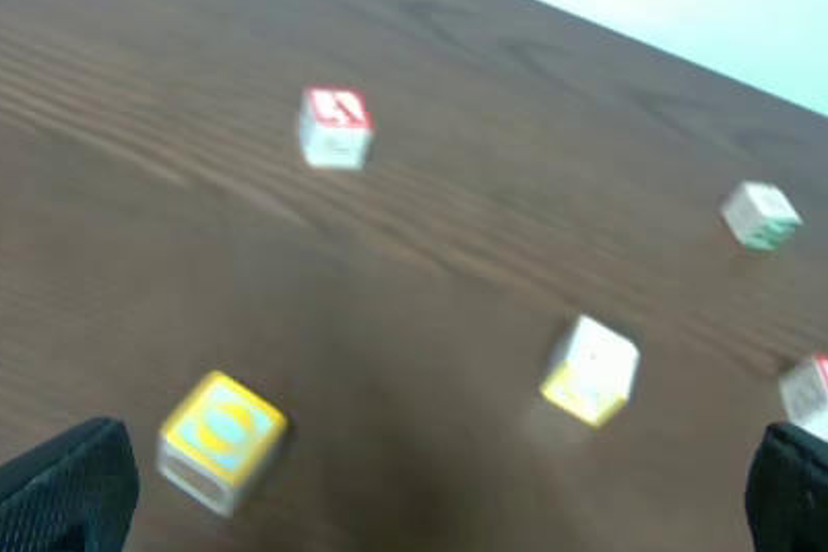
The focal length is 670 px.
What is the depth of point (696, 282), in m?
0.406
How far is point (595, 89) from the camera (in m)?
0.522
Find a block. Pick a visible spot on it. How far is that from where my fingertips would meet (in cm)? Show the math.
Where the fingertips would meet: at (429, 458), depth: about 9.5 cm
Block: at (221, 428), depth: about 22.3 cm
Forward = object depth - fingertip depth = 22.3 - 9.5 = 12.8 cm
Right of the fingertips: about -7.1 cm
Down from the fingertips: about 3.6 cm
Total distance = sqrt(forward^2 + right^2 + down^2) = sqrt(12.8^2 + (-7.1)^2 + 3.6^2) = 15.1 cm
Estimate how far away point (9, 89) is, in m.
0.332
